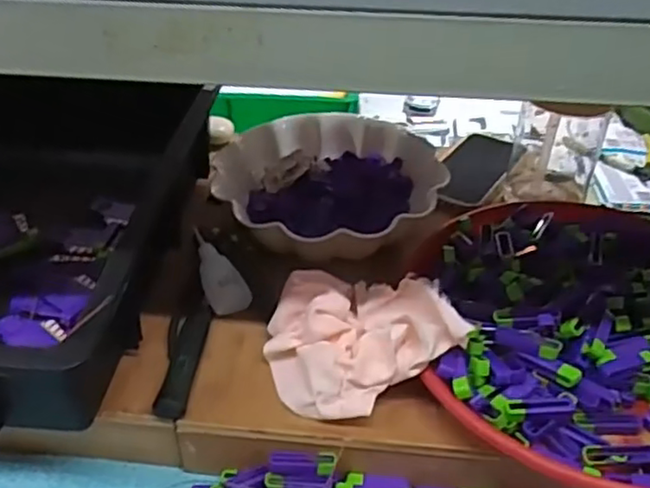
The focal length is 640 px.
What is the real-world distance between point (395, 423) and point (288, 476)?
8.4 cm

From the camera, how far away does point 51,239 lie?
23.86 inches

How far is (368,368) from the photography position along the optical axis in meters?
0.45

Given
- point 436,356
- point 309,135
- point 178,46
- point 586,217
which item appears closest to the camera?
point 178,46

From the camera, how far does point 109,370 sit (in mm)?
467

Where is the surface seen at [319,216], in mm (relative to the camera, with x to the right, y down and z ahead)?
(-5, -26, 617)

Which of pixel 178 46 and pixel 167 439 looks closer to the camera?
pixel 178 46

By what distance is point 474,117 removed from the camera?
87.4cm

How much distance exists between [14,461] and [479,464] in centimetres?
35.3

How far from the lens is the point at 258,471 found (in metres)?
0.47

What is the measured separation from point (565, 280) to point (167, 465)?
34.1 centimetres

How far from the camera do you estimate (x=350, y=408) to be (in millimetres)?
449

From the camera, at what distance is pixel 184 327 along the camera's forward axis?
1.696 ft

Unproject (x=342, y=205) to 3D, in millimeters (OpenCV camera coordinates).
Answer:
(17, -37, 626)

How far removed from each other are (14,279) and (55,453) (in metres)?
0.16

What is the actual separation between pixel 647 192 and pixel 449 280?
0.44m

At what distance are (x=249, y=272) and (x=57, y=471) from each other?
223 millimetres

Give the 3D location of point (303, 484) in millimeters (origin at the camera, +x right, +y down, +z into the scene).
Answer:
(-15, 169, 452)

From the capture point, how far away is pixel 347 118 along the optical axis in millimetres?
712

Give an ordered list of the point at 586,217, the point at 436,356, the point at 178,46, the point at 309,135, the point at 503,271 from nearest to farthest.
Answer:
the point at 178,46 → the point at 436,356 → the point at 503,271 → the point at 586,217 → the point at 309,135

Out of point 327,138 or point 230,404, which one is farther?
point 327,138

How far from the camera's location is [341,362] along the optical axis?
451 millimetres
